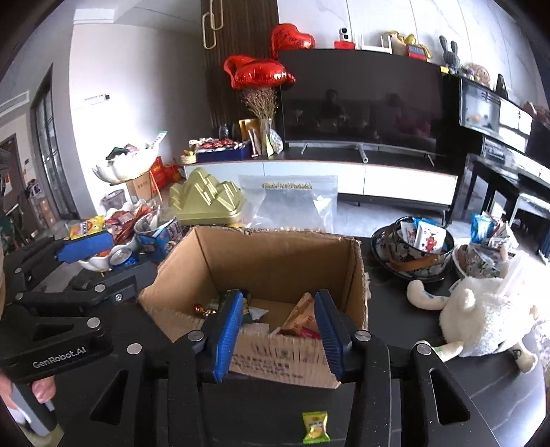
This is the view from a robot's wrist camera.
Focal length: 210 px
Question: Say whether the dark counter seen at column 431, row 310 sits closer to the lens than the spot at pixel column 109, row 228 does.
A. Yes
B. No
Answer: A.

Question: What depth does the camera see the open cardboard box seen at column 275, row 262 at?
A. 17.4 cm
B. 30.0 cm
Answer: B.

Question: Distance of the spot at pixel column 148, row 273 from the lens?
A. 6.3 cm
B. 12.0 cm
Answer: B.

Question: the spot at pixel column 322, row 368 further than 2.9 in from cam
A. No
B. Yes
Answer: B.

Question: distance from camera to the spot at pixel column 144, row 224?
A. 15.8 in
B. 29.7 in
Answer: A.

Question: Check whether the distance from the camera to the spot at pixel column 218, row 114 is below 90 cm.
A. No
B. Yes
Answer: A.

